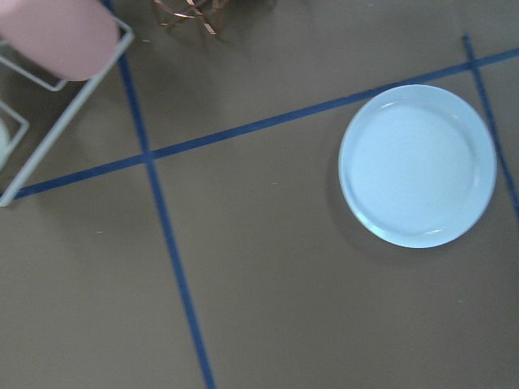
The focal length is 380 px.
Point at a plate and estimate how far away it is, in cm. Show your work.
Position in the image: (417, 154)
Opposite edges: (417, 85), (417, 247)
Size in the image = 247 - 85 = 162 px
Real size ≈ 18.7 cm
Distance from the camera = focal length * real size / size in the image = 380 * 18.7 / 162 = 43.9 cm
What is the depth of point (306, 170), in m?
0.43
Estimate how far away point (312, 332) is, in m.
0.42
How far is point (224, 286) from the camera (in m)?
0.41
